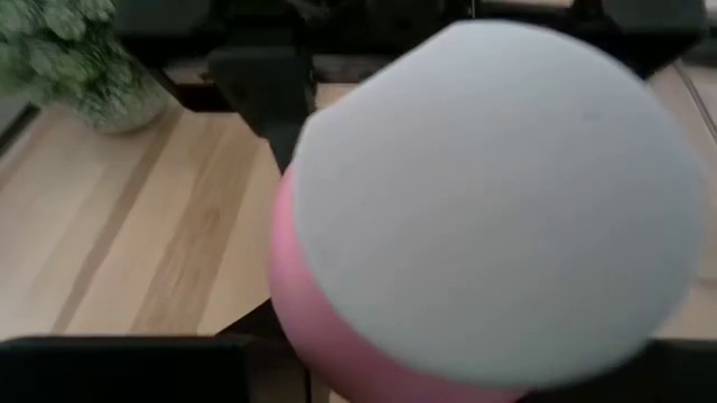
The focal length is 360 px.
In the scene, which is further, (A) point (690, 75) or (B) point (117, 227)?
(A) point (690, 75)

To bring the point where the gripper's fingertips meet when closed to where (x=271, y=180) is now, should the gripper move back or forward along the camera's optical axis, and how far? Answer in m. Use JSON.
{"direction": "forward", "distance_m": 0.202}

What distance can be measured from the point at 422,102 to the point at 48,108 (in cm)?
44.6

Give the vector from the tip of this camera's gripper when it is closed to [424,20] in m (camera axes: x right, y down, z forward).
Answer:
(0.011, -0.077, 0.008)

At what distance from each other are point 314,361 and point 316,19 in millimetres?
102

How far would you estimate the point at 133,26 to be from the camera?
4.25 inches

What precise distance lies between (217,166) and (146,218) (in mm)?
72

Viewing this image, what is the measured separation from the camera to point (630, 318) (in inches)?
1.88

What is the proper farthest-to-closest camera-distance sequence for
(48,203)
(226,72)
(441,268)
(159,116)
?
(159,116) > (48,203) > (226,72) > (441,268)

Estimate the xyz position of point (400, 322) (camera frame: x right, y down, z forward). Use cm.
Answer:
(0.6, 1.6, 5.0)

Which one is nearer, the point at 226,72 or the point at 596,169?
the point at 596,169

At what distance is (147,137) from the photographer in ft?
1.11

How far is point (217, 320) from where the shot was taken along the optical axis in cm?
25.0

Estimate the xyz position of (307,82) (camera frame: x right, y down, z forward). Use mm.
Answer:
(-16, -38, 115)

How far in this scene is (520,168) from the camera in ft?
0.17

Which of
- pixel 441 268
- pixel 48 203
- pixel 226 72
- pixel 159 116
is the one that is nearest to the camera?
pixel 441 268

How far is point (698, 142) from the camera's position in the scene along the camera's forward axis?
0.33 meters

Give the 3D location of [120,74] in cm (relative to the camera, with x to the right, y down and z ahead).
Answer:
(-17.8, -9.6, 26.9)

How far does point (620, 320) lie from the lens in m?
0.05

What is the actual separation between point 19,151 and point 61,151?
3.7 centimetres

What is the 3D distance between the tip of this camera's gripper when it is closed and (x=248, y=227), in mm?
204

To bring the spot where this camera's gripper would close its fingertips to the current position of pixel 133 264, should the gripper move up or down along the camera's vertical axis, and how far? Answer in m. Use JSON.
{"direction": "down", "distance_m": 0.028}

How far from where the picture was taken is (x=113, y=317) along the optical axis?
25.1 cm

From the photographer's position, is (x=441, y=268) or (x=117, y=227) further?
(x=117, y=227)

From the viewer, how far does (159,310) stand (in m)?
0.25

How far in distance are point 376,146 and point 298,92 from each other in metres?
0.07

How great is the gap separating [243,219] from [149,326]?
0.10m
